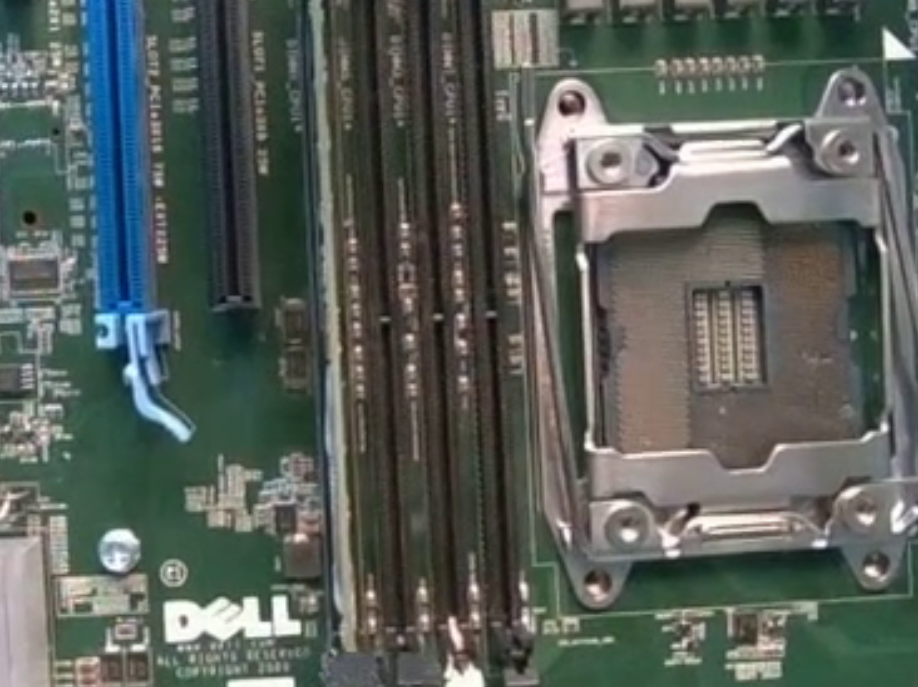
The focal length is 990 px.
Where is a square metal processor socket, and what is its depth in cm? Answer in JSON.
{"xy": [721, 329], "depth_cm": 19.3}
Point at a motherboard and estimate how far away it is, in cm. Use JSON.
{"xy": [41, 191], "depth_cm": 19.3}
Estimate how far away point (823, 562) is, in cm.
19.6
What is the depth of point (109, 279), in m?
0.185
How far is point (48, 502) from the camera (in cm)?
19.3
